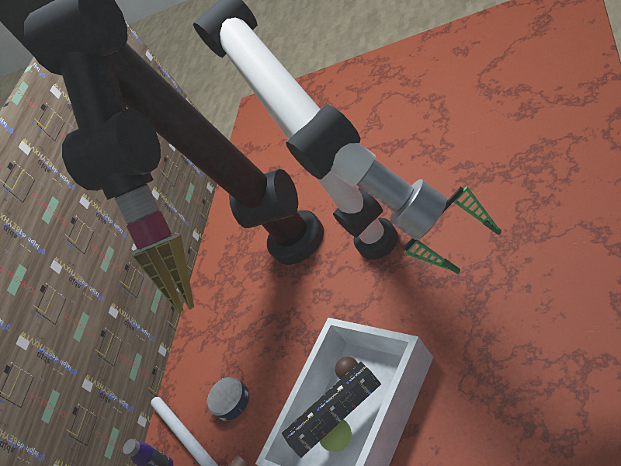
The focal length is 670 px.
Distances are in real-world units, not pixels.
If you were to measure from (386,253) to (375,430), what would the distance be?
429 mm

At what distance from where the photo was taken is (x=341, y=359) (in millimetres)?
1261

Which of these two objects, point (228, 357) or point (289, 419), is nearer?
point (289, 419)

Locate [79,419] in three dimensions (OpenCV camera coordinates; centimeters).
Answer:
(-51.7, 41.8, 150.8)

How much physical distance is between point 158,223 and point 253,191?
330 millimetres

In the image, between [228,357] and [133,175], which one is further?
[228,357]

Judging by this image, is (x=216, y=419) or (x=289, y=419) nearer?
(x=289, y=419)

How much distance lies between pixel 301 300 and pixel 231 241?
331mm

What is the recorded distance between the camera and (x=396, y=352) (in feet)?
4.091

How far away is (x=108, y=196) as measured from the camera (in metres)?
1.090

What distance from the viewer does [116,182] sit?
1072mm

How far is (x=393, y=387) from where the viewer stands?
3.718ft

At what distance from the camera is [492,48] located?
1.684 m

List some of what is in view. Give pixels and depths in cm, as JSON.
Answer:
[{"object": "can", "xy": [227, 398], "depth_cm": 135.0}, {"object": "bottle", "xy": [146, 454], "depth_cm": 130.1}, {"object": "box", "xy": [331, 409], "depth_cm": 113.8}]

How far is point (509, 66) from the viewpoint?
5.286ft

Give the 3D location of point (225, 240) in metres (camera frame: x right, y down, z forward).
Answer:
(-0.218, 0.019, 1.730)

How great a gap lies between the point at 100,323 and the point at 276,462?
64.9 centimetres

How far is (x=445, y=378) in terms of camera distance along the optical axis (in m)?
1.184
